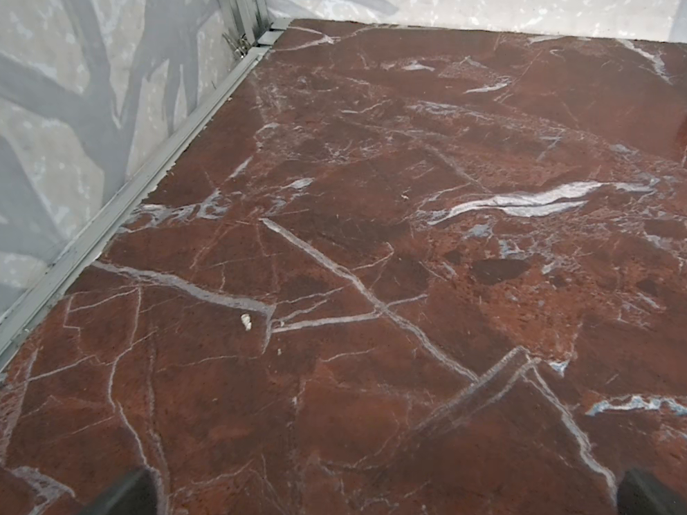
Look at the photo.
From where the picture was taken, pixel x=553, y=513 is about 0.156 m away.
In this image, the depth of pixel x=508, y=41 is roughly 0.353 m.
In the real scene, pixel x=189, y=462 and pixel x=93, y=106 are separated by 0.257 m, point to point.
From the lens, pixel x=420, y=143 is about 0.287 m away.
